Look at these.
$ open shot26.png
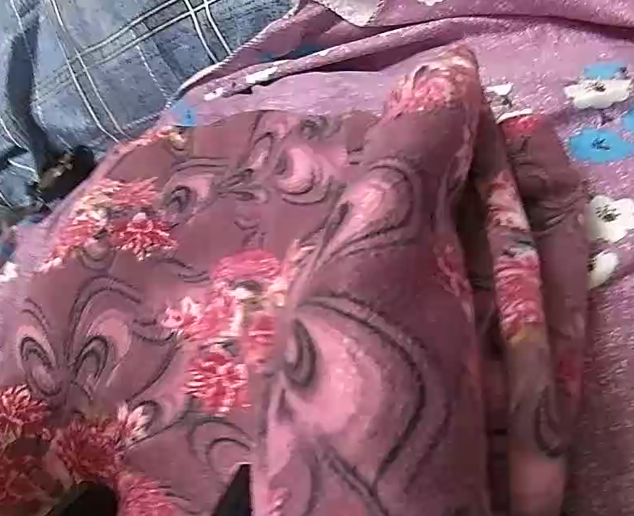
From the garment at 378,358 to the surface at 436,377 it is 0.9 centimeters.
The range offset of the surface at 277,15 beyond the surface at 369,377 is 25.4 centimeters.
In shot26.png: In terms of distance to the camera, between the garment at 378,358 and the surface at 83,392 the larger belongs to the surface at 83,392.
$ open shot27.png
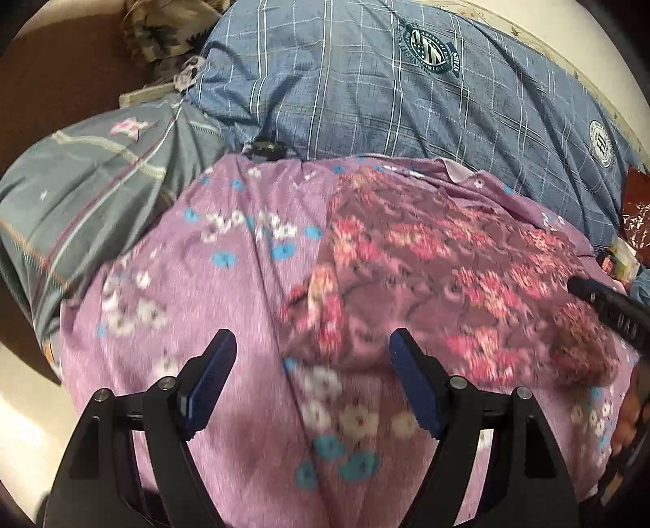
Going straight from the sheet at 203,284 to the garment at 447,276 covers 21.2 centimeters.
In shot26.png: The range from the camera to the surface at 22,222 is 45.5 centimeters.
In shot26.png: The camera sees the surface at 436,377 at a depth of 7.1 centimeters.
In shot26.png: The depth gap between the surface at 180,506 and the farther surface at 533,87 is 7.2 centimeters.
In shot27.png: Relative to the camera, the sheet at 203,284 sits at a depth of 20.1 centimeters.
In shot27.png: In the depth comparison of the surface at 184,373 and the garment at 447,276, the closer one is the surface at 184,373.
